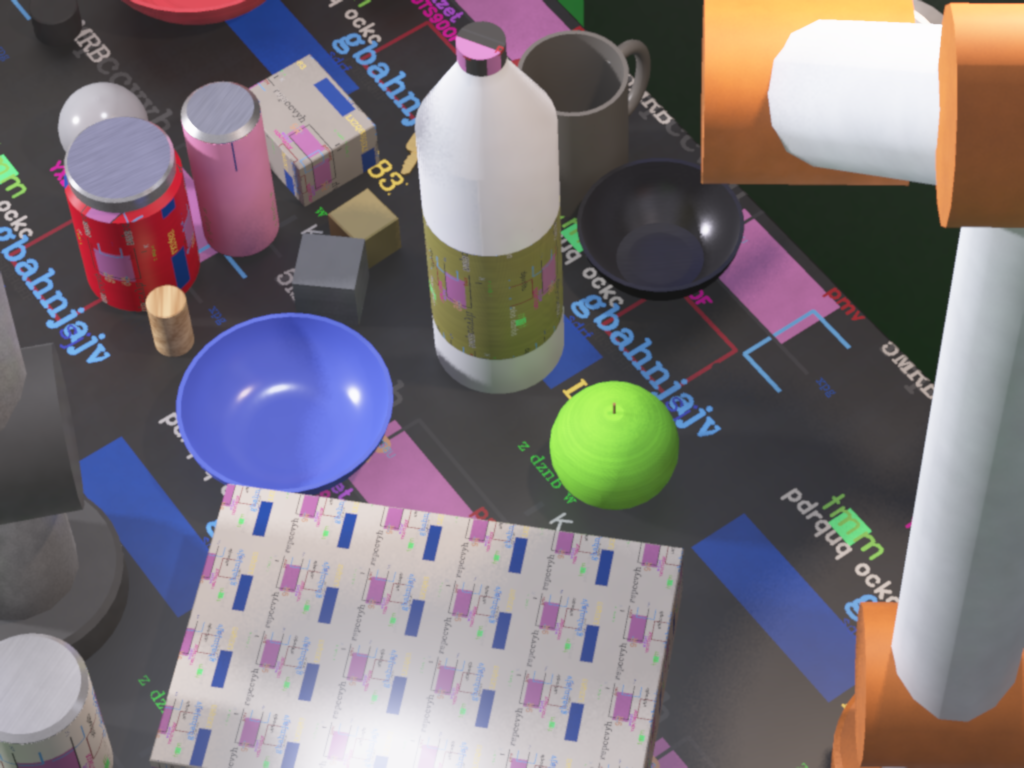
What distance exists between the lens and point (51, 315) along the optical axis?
2.073 metres

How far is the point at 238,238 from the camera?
6.801 feet

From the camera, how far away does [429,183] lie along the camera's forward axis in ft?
6.121

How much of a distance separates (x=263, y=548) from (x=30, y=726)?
0.204 m

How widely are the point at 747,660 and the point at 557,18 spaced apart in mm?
552

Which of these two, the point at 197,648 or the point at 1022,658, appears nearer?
the point at 1022,658

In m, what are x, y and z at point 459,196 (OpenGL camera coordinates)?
(-0.032, 0.115, -1.851)

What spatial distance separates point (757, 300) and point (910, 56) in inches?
28.20

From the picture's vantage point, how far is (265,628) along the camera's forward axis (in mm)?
1863

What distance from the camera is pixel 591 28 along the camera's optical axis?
2.747 meters

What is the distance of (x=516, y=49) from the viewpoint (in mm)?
2195

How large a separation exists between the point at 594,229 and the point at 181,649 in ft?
1.419

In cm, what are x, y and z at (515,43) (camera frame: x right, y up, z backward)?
(0.3, 24.9, -219.8)

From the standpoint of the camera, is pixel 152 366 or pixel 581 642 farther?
pixel 152 366

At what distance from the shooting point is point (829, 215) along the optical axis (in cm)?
252.6

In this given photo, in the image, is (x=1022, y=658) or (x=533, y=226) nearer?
(x=1022, y=658)

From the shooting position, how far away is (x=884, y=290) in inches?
98.87
